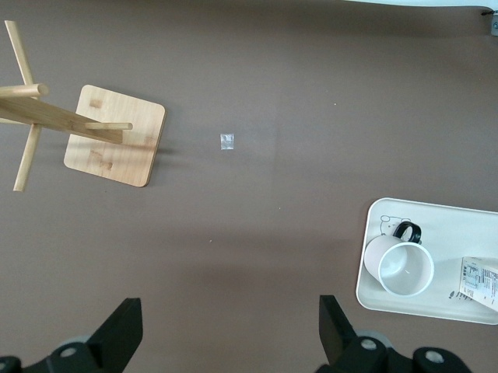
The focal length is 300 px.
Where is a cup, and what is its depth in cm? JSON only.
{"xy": [401, 264], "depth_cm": 58.2}
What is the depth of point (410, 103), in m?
0.571
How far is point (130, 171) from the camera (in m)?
0.567
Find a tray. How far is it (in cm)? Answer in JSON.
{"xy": [455, 232], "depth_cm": 58.1}
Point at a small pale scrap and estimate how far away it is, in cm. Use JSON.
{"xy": [227, 137], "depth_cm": 57.3}
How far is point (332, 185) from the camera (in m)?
0.578
